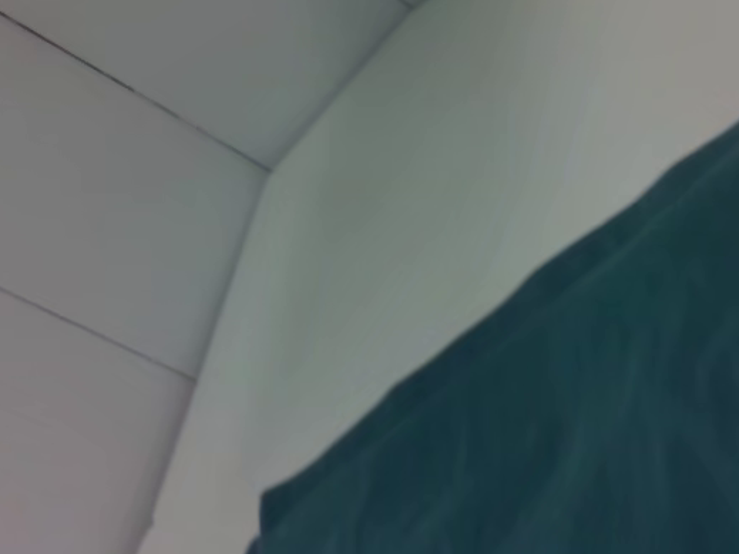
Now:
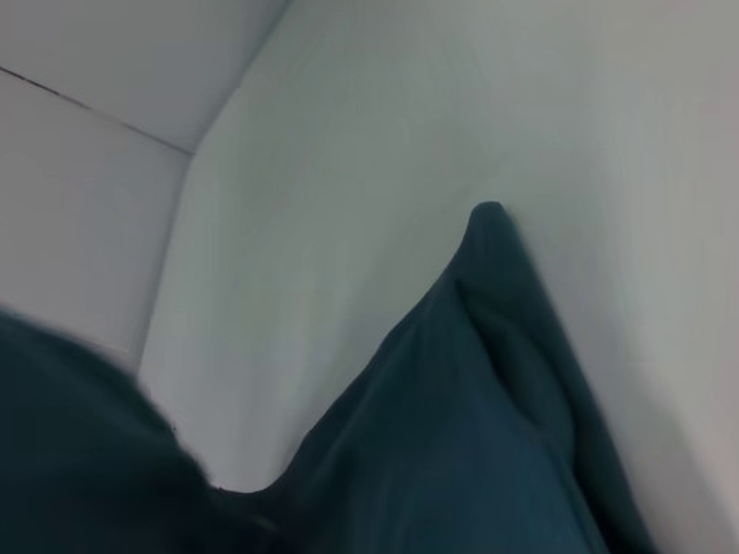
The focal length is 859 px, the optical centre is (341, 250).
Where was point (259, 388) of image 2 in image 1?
[329, 413]
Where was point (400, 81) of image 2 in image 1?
[500, 134]
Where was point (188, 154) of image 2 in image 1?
[267, 170]
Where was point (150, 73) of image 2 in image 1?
[242, 89]
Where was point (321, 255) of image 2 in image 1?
[403, 293]
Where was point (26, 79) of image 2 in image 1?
[125, 82]
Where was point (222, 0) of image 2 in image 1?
[322, 27]
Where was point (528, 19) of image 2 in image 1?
[643, 95]
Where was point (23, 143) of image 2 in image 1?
[115, 143]
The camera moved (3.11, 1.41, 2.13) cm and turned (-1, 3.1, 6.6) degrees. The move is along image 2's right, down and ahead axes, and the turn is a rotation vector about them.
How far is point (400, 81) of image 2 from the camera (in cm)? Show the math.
Match in image 1: (500, 134)
Lens distortion: small
Corrected for the turn = (500, 134) rotated by (1, -3.1, -6.6) degrees = (438, 105)
Parallax in x = 438 − 400 = 38 px
Pixels from centre = 438 − 341 = 97 px
Depth = (focal length × move right − pixels from centre × move ahead) / parallax = (859 × 3.11 − 97 × 2.13) / 38 = (2671.49 − 206.61) / 38 = 2464.88 / 38 = 64.9 cm
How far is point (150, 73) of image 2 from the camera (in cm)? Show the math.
Match in image 1: (242, 89)
Lens distortion: small
Corrected for the turn = (242, 89) rotated by (1, -3.1, -6.6) degrees = (175, 87)
Parallax in x = 175 − 150 = 25 px
Pixels from centre = 175 − 341 = -166 px
Depth = (focal length × move right − pixels from centre × move ahead) / parallax = (859 × 3.11 − (-166) × 2.13) / 25 = (2671.49 − (-353.58)) / 25 = 3025.07 / 25 = 121.0 cm
